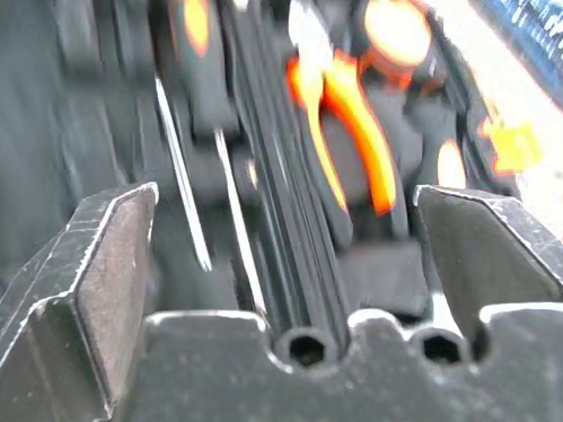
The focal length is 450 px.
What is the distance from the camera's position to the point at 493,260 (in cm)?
7.7

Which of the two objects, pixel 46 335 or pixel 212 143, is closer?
pixel 46 335

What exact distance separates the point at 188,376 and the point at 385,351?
2.4 cm

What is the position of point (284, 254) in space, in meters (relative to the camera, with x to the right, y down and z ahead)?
(0.002, 0.018, 0.191)

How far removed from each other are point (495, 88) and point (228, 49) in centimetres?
20.1

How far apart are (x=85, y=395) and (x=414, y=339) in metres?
0.049

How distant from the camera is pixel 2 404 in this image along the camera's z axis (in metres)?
0.057

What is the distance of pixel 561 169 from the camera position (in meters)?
0.305

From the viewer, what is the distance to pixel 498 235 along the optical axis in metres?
0.075

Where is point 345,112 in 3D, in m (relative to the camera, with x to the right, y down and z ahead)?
(0.034, -0.053, 0.237)

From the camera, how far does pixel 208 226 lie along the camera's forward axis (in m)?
0.186

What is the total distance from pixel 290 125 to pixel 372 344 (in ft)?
0.537

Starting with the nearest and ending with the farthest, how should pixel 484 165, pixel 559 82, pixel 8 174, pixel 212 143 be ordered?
pixel 8 174
pixel 212 143
pixel 484 165
pixel 559 82

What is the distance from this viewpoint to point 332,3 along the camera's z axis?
26.5 centimetres

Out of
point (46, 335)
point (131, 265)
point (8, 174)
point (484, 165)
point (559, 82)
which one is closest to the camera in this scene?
point (46, 335)

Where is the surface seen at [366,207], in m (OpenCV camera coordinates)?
(0.043, -0.002, 0.227)

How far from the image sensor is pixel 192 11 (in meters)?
0.211

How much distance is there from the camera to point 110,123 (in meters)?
0.183

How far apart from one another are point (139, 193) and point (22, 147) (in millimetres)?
108

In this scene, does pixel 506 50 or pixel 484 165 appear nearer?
pixel 484 165

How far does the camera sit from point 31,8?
19.1 cm

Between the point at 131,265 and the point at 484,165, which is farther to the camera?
the point at 484,165

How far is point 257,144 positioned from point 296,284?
0.065 meters
